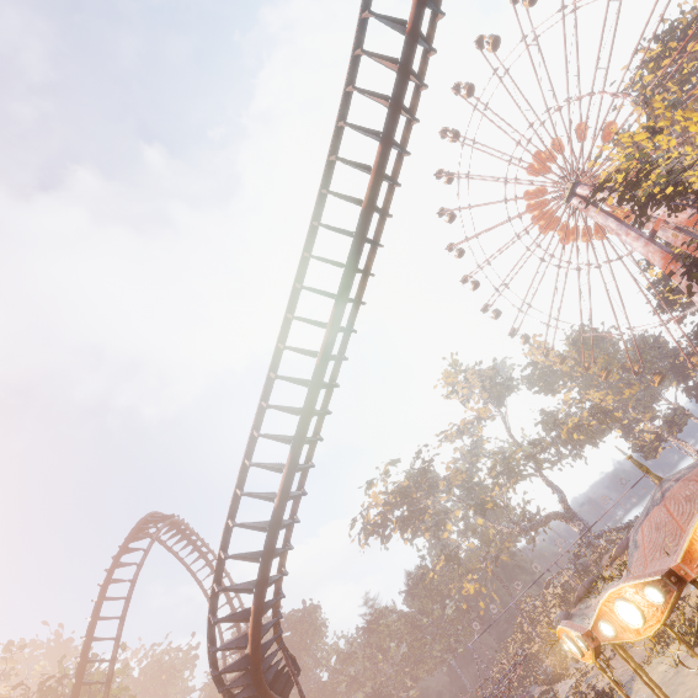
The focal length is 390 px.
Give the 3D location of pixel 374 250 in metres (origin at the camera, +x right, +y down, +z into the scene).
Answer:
(0.81, -3.10, 12.11)

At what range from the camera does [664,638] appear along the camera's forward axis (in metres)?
22.4

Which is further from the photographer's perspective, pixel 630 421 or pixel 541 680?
pixel 630 421

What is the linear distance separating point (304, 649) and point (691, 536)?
3210 inches

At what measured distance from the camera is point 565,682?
33161 millimetres

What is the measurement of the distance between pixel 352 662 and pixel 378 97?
80.0 m

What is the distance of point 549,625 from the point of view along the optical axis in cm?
4445

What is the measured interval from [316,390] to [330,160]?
21.1ft

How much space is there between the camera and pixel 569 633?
732 cm

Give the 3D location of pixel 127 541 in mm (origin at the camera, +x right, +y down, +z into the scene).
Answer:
(-13522, 11635, 24842)

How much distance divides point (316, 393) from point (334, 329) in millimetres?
1940

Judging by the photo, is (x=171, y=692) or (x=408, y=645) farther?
(x=408, y=645)

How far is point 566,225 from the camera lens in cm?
4314

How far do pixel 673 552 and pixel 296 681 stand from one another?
12.5m

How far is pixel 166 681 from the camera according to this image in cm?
6839

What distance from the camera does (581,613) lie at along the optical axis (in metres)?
9.37

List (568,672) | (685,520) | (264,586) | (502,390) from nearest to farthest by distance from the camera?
(685,520) → (264,586) → (568,672) → (502,390)

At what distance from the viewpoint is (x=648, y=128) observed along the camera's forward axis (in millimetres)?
22733

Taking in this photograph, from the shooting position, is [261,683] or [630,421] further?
[630,421]

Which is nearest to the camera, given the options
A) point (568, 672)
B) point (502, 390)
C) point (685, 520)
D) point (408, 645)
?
point (685, 520)

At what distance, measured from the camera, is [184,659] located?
7502 cm

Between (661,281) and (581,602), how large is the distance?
2045 inches

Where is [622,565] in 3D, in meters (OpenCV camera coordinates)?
(7.35, 5.78, 10.71)
